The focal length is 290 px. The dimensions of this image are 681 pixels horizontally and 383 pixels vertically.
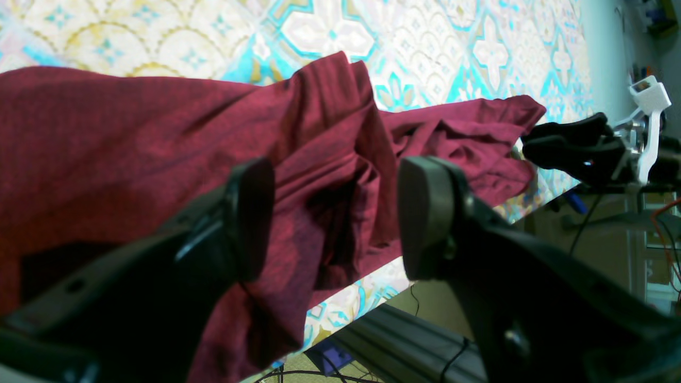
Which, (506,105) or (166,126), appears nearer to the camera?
(166,126)

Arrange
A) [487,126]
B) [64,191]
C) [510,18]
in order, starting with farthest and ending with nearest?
1. [510,18]
2. [487,126]
3. [64,191]

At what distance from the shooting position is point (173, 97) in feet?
0.490

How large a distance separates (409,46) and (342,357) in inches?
15.85

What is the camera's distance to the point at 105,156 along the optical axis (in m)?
0.133

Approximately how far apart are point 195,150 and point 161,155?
16mm

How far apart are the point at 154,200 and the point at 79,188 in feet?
0.095

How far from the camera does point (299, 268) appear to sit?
0.573ft

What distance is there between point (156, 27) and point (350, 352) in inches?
16.01

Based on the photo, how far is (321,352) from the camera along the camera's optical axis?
17.11 inches

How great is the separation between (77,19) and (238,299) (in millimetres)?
161

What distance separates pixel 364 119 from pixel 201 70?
0.341ft

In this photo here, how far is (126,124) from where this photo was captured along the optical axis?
13.8cm

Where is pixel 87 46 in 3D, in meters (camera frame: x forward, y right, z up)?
(0.138, -0.125, 0.072)

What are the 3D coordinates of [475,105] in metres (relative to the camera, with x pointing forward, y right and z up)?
(0.321, 0.144, 0.099)

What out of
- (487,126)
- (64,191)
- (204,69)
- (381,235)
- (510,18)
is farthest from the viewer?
(510,18)

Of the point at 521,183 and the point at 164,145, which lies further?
the point at 521,183

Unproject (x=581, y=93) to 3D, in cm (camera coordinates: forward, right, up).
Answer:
(56.9, 46.8, 20.0)

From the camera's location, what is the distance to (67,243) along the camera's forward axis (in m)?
0.130

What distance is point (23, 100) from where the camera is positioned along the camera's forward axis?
0.121m

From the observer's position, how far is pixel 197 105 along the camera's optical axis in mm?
155

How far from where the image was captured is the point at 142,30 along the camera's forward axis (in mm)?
151

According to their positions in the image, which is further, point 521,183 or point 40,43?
point 521,183
